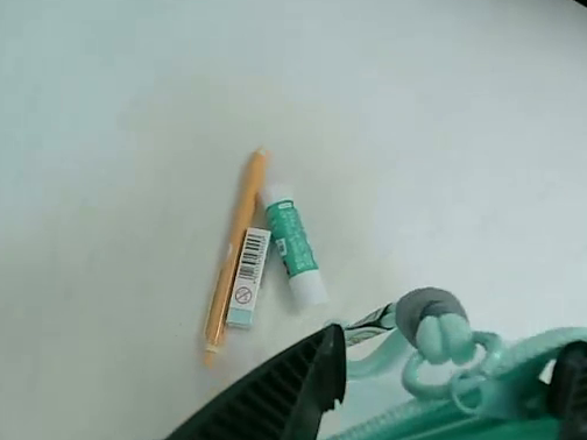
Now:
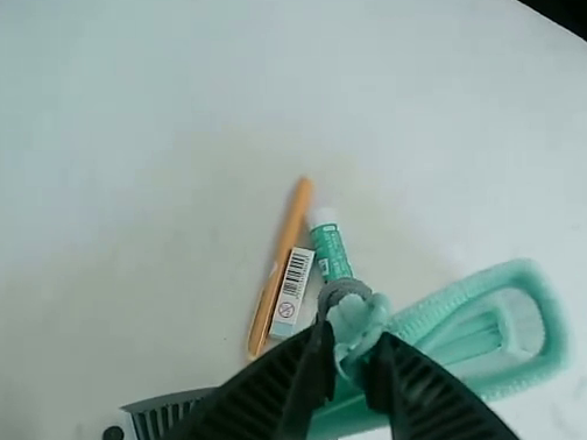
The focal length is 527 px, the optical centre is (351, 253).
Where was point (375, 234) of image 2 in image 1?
[335, 208]
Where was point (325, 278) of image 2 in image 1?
[283, 259]
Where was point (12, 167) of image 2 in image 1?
out of view
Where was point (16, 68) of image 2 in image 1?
out of view
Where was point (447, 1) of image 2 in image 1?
out of view
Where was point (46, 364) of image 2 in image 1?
out of view
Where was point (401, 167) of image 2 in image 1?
[359, 134]
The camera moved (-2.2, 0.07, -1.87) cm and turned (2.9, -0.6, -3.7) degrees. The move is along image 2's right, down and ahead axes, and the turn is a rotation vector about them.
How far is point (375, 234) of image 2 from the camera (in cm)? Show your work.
Same point in image 1: (335, 208)
Lens distortion: small
Corrected for the turn = (335, 208) rotated by (-2.9, 0.6, 3.7) degrees = (343, 234)
Shift in x = 343 − 375 = -32 px
Pixels from centre = 343 − 351 = -8 px
Depth = (focal length × move right − pixels from centre × move ahead) / shift = (527 × (-2.2) − (-8) × (-1.87)) / (-32) = (-1159.4 − 14.96) / (-32) = -1174.36 / (-32) = 36.7 cm
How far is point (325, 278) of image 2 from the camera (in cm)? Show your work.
Same point in image 1: (283, 259)
Lens distortion: small
Corrected for the turn = (283, 259) rotated by (-2.9, 0.6, 3.7) degrees = (287, 281)
Shift in x = 287 − 325 = -38 px
Pixels from centre = 287 − 351 = -64 px
Depth = (focal length × move right − pixels from centre × move ahead) / shift = (527 × (-2.2) − (-64) × (-1.87)) / (-38) = (-1159.4 − 119.68) / (-38) = -1279.08 / (-38) = 33.7 cm
